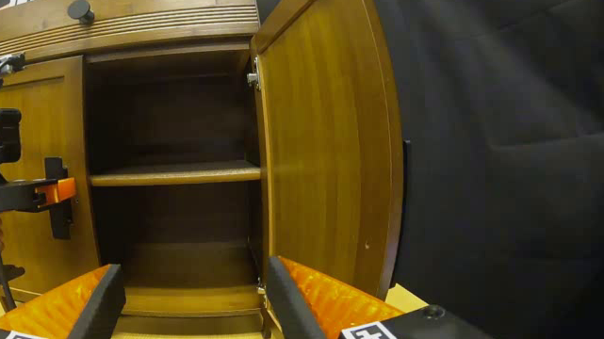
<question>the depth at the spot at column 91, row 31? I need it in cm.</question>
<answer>35.8cm</answer>
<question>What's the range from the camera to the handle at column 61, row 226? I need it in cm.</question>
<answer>35.0cm</answer>
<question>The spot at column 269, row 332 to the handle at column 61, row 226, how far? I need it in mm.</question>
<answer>468mm</answer>
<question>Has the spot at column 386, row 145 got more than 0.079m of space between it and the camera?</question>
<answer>yes</answer>
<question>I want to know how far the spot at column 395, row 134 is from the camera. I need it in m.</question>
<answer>0.192m</answer>
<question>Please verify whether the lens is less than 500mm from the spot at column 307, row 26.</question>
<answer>yes</answer>
